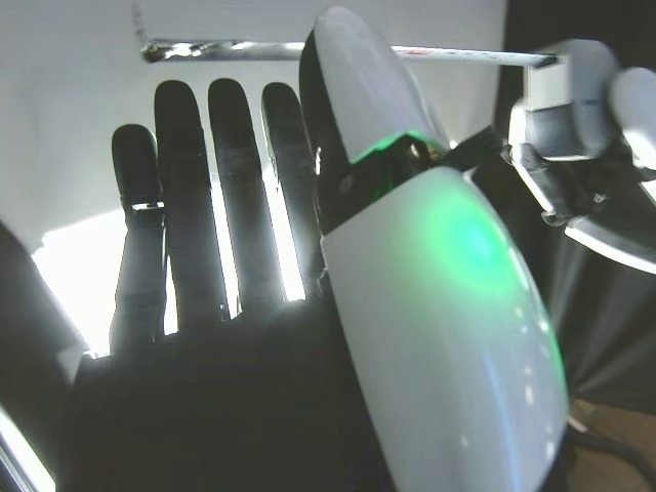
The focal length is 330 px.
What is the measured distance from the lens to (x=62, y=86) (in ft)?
0.715

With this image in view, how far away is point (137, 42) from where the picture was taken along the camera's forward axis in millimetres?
226

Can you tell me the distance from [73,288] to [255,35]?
0.928 feet

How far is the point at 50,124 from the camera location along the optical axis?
0.737 feet

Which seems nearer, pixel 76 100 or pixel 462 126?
pixel 76 100

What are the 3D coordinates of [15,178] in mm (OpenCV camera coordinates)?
(-236, -63, 230)

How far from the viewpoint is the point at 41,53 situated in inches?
8.07

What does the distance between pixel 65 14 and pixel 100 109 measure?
0.200 feet

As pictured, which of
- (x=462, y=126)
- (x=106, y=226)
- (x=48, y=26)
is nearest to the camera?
(x=48, y=26)

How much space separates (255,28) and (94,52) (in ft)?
0.391

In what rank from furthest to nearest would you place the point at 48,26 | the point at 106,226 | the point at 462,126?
the point at 462,126, the point at 106,226, the point at 48,26

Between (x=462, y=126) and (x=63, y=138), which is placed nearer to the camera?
(x=63, y=138)

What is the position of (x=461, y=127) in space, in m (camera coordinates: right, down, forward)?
(0.176, -0.182, 0.432)

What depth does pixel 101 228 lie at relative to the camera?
0.908 feet

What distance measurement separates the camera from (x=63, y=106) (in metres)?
0.223

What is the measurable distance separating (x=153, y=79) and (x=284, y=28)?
0.371 feet

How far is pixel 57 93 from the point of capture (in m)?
0.219

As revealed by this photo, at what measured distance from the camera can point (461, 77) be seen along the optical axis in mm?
375

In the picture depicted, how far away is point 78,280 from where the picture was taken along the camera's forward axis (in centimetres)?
29.9

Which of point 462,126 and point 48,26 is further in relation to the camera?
point 462,126

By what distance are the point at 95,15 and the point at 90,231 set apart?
0.534 feet

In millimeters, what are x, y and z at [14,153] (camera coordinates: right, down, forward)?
(-229, -80, 223)

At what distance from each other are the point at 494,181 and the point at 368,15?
38.3 centimetres
